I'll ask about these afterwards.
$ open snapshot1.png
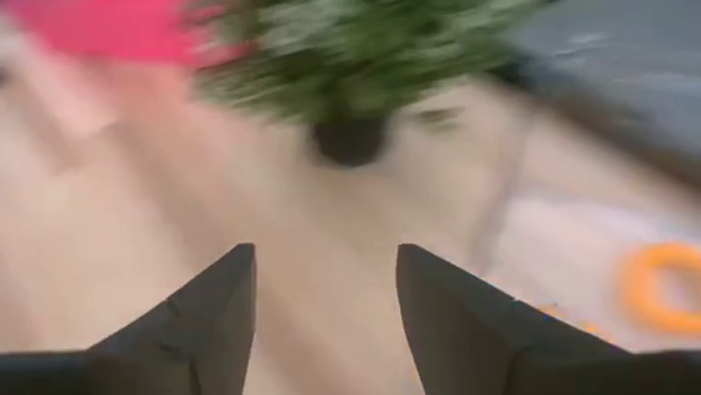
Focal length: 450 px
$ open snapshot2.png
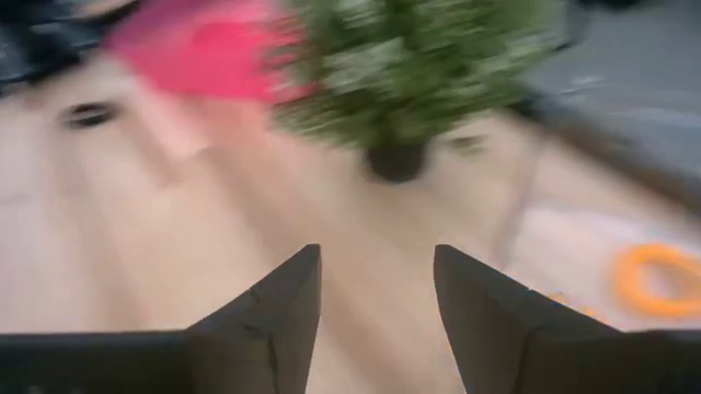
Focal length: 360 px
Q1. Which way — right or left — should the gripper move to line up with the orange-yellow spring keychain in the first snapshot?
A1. right

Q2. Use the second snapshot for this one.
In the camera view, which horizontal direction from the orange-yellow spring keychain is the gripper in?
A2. left

